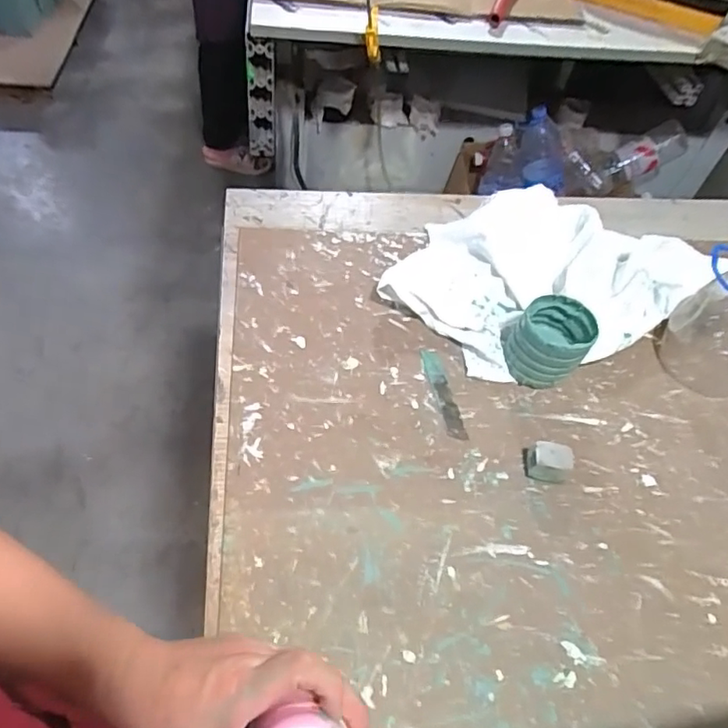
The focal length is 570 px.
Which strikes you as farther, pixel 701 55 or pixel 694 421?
pixel 701 55

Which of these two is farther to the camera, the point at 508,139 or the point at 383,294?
the point at 508,139

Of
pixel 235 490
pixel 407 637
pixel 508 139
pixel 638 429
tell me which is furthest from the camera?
pixel 508 139

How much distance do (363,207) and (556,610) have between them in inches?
19.16

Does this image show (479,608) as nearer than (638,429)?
Yes

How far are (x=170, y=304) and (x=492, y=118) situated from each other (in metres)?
1.070

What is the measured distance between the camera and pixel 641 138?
150.8 cm

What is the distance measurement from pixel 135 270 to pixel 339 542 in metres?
1.710

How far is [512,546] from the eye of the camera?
441 mm

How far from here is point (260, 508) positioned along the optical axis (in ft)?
1.424

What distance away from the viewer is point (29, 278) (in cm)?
194.9

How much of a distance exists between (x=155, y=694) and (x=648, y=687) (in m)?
0.326

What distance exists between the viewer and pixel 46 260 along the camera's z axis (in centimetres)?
205.1

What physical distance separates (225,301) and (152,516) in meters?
0.959

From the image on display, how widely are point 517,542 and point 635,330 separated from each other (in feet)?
0.853

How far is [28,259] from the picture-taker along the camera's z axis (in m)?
2.069

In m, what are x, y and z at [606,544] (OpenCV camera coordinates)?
(0.191, 0.143, 0.454)

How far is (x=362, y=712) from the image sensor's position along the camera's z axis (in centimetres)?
31.5

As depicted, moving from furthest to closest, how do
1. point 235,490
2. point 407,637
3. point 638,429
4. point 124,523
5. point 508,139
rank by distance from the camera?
point 508,139, point 124,523, point 638,429, point 235,490, point 407,637

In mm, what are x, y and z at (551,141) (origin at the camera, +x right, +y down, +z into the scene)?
(447, -531, 1440)

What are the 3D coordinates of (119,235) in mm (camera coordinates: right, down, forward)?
(-878, -457, 2017)

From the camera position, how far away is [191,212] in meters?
2.004

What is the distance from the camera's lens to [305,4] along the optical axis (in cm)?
112.0
